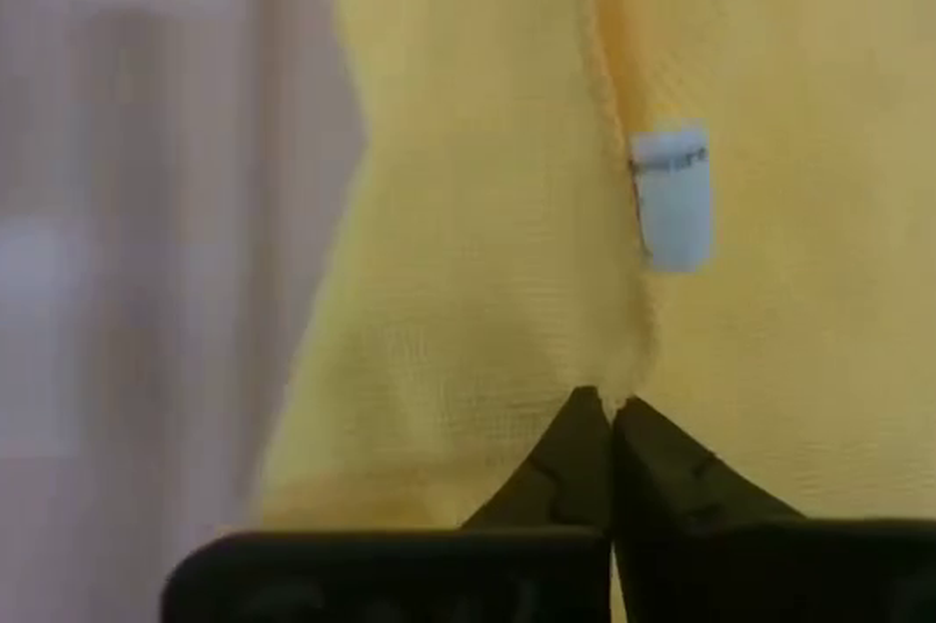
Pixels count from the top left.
Which vertical line of a 3x3 composition grid lies closer to the yellow towel seen at <870, 351>: right or left?
Answer:
Right
Starting at the middle of the photo, does the path to the small white tag seen at <671, 151> head away from or towards the right border?
Answer:
Towards
